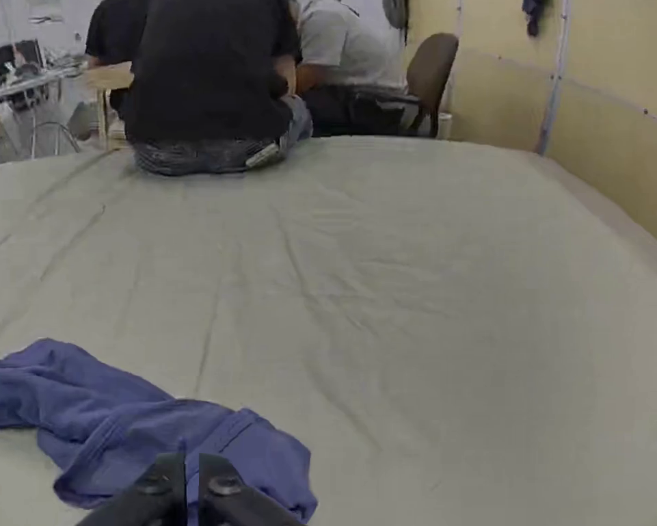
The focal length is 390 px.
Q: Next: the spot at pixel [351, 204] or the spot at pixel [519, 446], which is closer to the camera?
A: The spot at pixel [519, 446]
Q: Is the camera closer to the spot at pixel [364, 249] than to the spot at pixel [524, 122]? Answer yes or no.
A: Yes
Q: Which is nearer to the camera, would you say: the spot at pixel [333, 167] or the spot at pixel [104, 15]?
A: The spot at pixel [333, 167]
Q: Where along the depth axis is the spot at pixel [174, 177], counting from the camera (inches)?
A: 31.1 in
